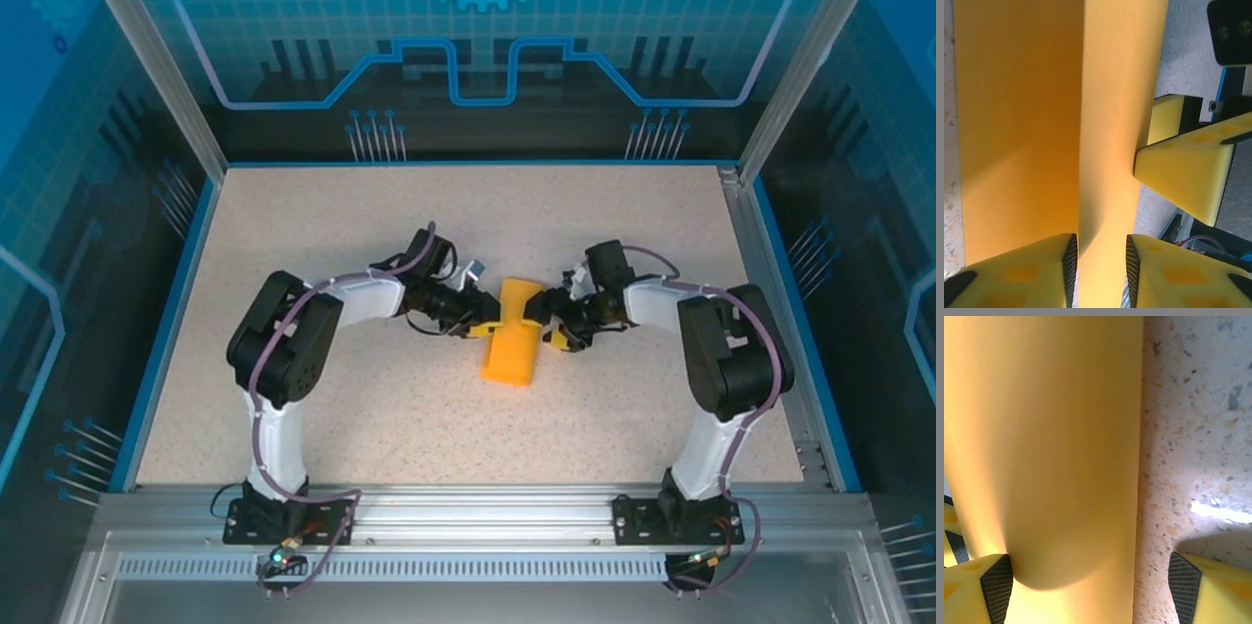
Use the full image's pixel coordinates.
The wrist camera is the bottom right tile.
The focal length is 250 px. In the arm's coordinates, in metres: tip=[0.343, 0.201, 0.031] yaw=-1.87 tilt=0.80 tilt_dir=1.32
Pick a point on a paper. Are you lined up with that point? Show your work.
Paper: at (1035, 444)
Going straight down, the gripper lands at: (1091, 565)
Gap right in the image ≈ -0.008 m
Gap up in the image ≈ 0.050 m
Image right, in the arm's axes = (cos(yaw), sin(yaw)) = (cos(-1.87), sin(-1.87)) = (-0.295, -0.956)
Image up, in the arm's axes = (-sin(yaw), cos(yaw)) = (0.956, -0.295)
Move = gap right × image right + gap up × image up = -0.008 × (-0.295, -0.956) + 0.050 × (0.956, -0.295) = (0.050, -0.007) m
Target = tip + move = (0.343, 0.201) + (0.050, -0.007) = (0.393, 0.194) m
Length of the move = √(0.050² + (-0.007)²) = 0.050 m
Lined up (within 0.02 m)? 0.050 ≥ 0.02, so no
